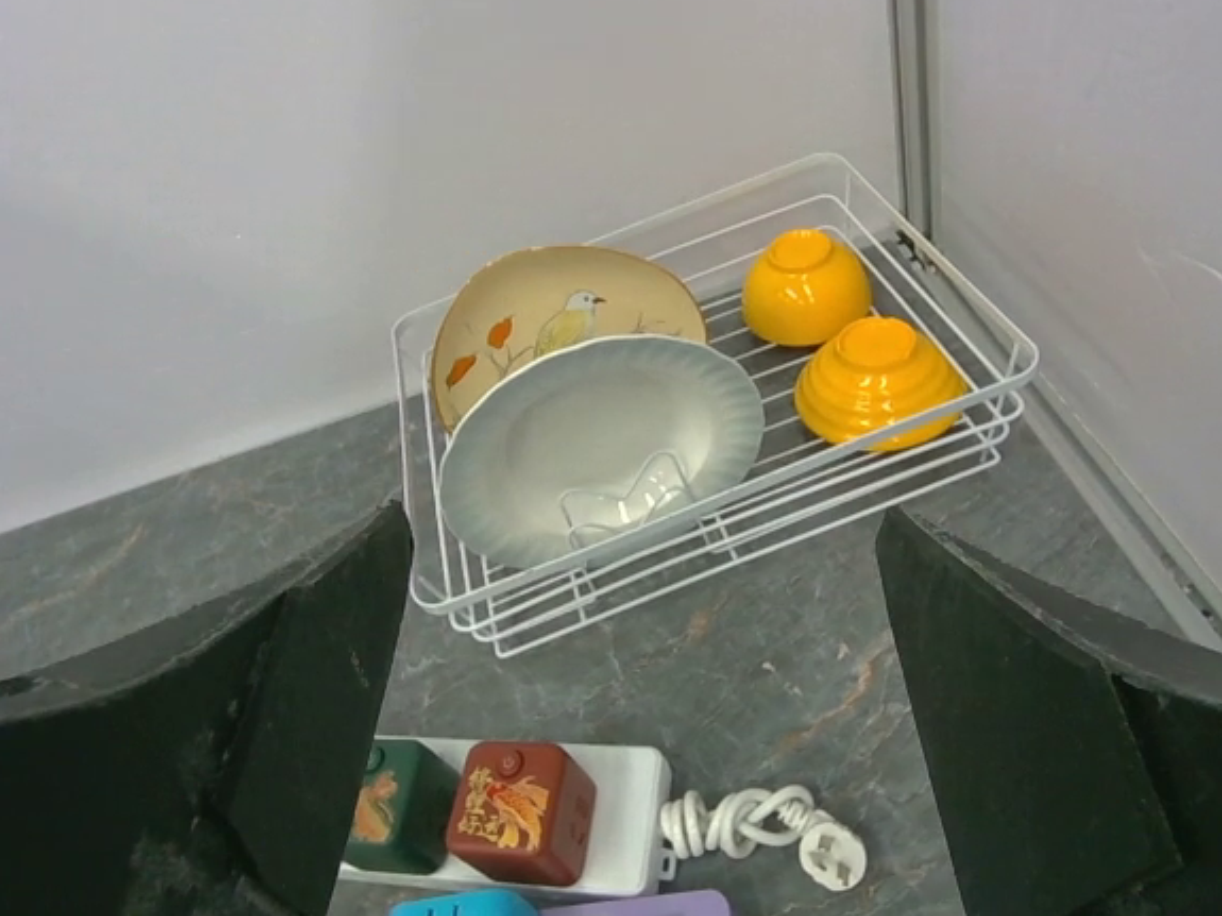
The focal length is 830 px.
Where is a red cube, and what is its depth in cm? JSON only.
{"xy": [525, 800], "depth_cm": 41.3}
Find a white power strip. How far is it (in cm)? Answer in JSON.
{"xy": [630, 778], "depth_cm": 46.7}
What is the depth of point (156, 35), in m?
0.587
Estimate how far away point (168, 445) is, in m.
0.823
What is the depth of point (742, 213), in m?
0.775
